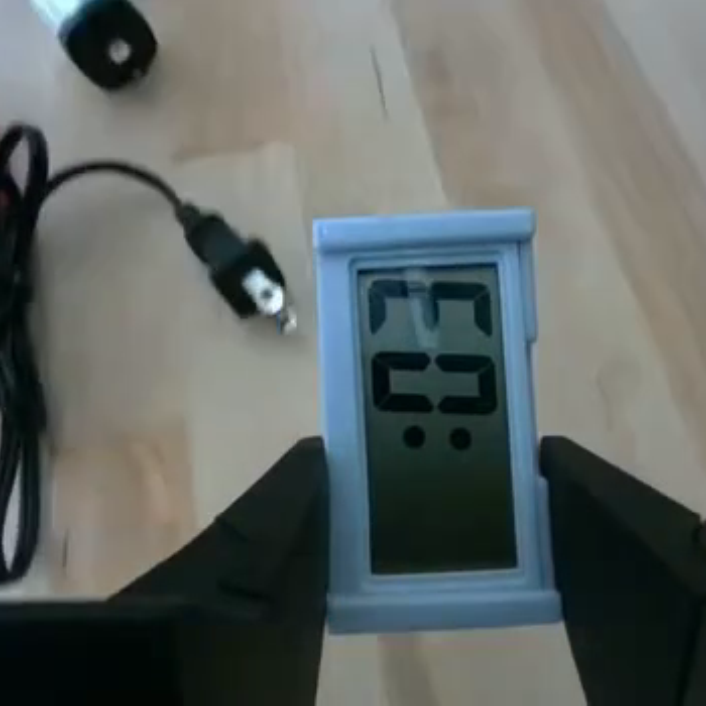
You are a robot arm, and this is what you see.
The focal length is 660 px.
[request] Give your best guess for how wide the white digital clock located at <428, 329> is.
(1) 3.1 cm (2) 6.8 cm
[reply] (1) 3.1 cm
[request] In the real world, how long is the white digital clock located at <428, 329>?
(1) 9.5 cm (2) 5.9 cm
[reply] (2) 5.9 cm
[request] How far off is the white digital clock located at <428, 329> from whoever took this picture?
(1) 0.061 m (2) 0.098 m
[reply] (2) 0.098 m
